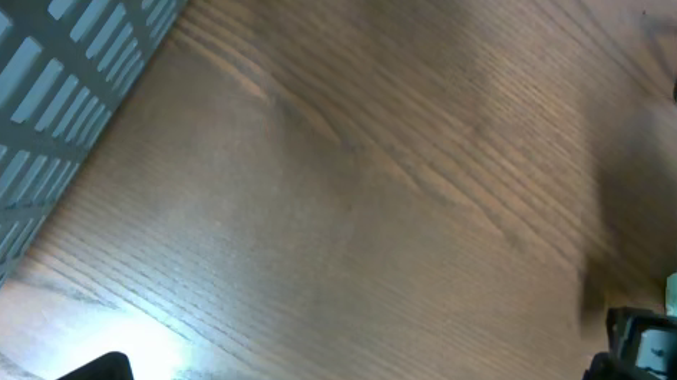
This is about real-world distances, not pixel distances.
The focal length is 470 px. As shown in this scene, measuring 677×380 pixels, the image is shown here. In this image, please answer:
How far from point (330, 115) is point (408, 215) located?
3.97 inches

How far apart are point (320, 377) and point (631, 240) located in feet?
1.01

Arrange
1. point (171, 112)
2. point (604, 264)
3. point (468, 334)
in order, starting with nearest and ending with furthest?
1. point (171, 112)
2. point (468, 334)
3. point (604, 264)

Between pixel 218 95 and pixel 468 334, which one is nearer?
pixel 218 95

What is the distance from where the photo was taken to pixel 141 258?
13.17 inches

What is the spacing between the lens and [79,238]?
327 mm

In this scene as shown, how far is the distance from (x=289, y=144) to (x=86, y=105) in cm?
14.3

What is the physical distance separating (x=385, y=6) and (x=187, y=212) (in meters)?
0.23

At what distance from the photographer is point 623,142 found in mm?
422

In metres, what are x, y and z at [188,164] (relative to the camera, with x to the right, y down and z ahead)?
(-0.109, -0.018, 0.345)

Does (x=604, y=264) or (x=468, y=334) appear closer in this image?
(x=468, y=334)

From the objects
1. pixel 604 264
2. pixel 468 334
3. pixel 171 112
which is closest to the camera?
pixel 171 112

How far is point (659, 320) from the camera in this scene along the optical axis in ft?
1.01

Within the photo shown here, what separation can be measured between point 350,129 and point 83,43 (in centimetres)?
20.3

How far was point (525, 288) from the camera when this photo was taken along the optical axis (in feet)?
1.29

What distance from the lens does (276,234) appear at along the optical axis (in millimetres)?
354

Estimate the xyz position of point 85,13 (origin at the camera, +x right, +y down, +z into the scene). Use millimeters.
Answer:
(-101, -71, 193)

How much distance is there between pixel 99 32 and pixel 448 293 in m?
0.30

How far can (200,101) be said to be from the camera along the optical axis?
0.35 metres

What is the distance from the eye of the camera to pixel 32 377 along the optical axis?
316 mm

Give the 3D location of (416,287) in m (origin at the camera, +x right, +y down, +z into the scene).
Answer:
(0.064, 0.080, 0.374)

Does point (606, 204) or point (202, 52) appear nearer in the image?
point (202, 52)

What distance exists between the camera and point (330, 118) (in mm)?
368
